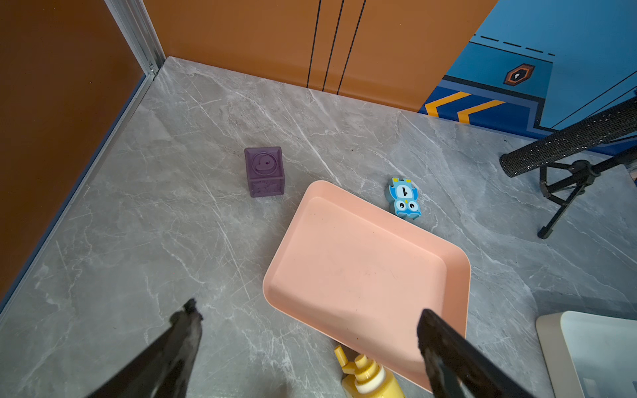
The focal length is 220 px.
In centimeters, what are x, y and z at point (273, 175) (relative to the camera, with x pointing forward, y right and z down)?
(32.9, -5.6, -2.7)

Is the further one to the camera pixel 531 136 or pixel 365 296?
pixel 531 136

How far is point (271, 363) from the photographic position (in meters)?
0.28

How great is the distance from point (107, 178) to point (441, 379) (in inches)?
17.83

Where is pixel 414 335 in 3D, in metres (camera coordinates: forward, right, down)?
(0.317, 0.146, 0.186)

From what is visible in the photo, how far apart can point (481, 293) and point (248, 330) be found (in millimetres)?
363

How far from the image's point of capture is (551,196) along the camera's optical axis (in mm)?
438

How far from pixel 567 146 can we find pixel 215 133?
55.6 cm

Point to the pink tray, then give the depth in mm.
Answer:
[361, 269], 344 mm

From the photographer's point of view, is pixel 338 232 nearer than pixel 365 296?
No

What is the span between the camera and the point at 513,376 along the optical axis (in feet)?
1.04

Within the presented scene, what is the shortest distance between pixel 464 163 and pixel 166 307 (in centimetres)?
57.5

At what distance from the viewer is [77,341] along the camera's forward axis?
259 mm

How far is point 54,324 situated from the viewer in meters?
0.26

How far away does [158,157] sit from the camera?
1.209 ft

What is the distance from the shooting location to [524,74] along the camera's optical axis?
43.8 cm

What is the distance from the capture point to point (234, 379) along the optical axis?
26.7cm

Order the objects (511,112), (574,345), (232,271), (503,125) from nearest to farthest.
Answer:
(232,271) → (574,345) → (511,112) → (503,125)
